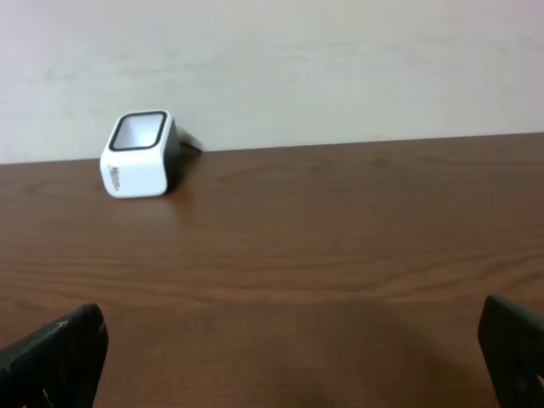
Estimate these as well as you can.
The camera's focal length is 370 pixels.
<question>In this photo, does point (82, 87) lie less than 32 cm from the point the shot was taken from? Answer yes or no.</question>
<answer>No</answer>
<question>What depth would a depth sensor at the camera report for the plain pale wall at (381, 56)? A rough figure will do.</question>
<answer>52 cm</answer>
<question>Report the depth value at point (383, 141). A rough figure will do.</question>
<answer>59 cm</answer>
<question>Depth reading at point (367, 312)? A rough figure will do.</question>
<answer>30 cm</answer>
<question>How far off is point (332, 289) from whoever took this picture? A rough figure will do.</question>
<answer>33 cm</answer>
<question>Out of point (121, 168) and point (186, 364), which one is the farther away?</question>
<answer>Point (121, 168)</answer>
